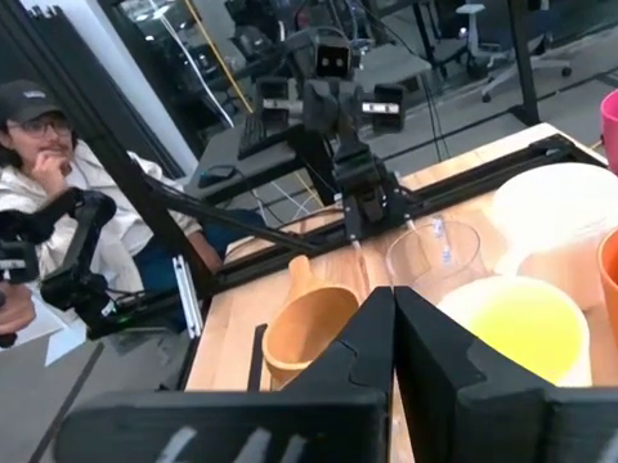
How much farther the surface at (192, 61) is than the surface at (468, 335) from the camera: 12.1 feet.
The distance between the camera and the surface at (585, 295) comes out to 0.9 feet.
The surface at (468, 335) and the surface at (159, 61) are 14.1 feet apart.
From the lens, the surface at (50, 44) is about 2.2 feet away.
